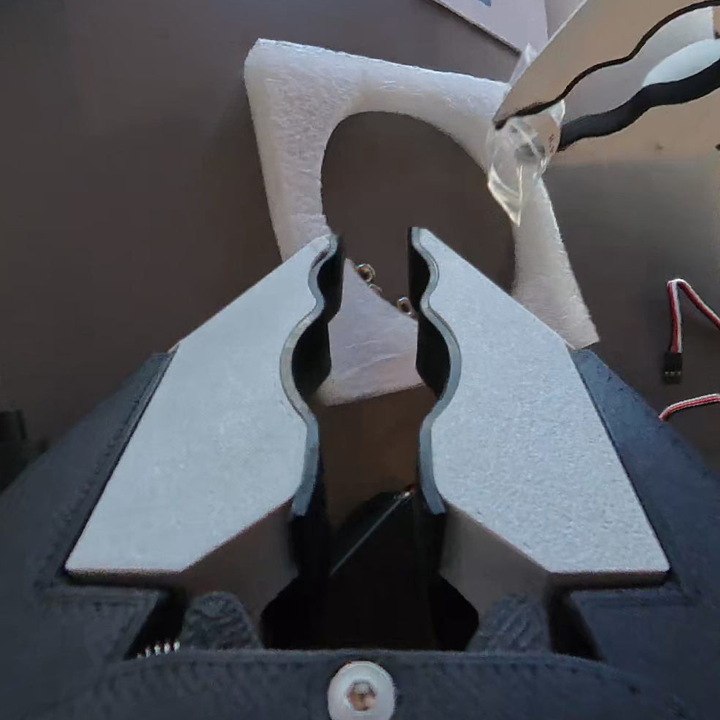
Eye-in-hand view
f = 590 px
Query: Check whether the distance from the camera to the surface at (101, 641) is below 3 centimeters.
Result: nope
Query: I want to know how far the foam near (286, 121) is from the camera.
Result: 17.7 centimeters
Query: Estimate depth: the bag near (519, 155).
Result: 18.4 centimeters
Query: Looking at this photo, is the surface at (194, 200) or the surface at (623, 193) farther from where the picture was taken?
Result: the surface at (623, 193)
Query: Estimate, in the real 3D scene, the distance from the foam near (286, 121) to the bag near (519, 155).
Result: 7.6 centimeters
Query: How far from the camera would you say the surface at (164, 682) is?
Result: 5.6 centimeters
Query: Would the surface at (452, 289) be farther from the viewpoint than the surface at (467, 707)?
Result: yep
Query: Estimate how far from the lens the surface at (213, 513) is.
Result: 7.4 centimeters
